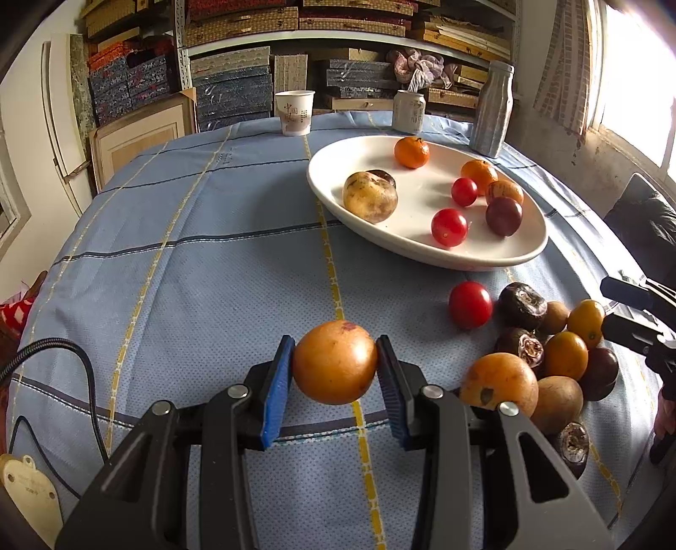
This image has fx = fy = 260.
**Does the orange fruit seen at (334, 361) measure less than 8.1 centimeters from side to side? (Y/N)**
Y

**The round white ceramic plate and the orange fruit seen at (334, 361): which of them is farther from the lens?**
That would be the round white ceramic plate.

